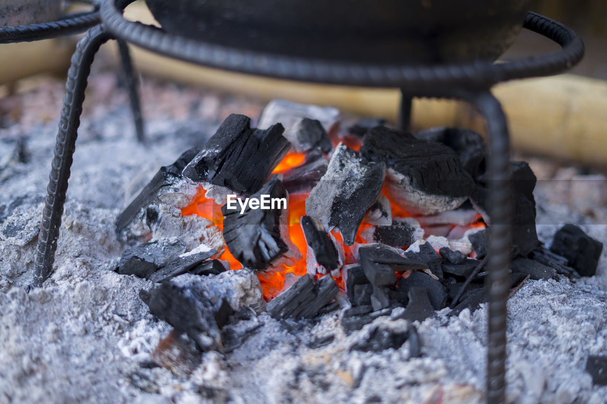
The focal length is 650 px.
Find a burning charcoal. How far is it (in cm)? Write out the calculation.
Pixel: (418, 171)
Opposite edges: (365, 136), (464, 200)
Apparent size = sqrt((464 - 365)^2 + (200 - 136)^2) = 118 px
Real size: about 8.6 cm
Distance = focal length * real size / apparent size = 650 * 8.6 / 118 = 47.4 cm
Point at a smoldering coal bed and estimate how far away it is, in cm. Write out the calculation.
Pixel: (327, 233)
Opposite edges: (124, 240), (601, 244)
Apparent size = sqrt((601 - 124)^2 + (244 - 240)^2) = 477 px
Real size: about 33.4 cm
Distance = focal length * real size / apparent size = 650 * 33.4 / 477 = 45.5 cm
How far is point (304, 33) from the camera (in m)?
0.336
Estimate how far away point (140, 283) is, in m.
0.435
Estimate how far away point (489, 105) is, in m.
0.329
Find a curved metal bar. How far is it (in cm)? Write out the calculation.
Pixel: (65, 151)
Opposite edges: (38, 285), (90, 29)
Apparent size = sqrt((90 - 38)^2 + (285 - 29)^2) = 261 px
Real size: about 16.6 cm
Distance = focal length * real size / apparent size = 650 * 16.6 / 261 = 41.3 cm
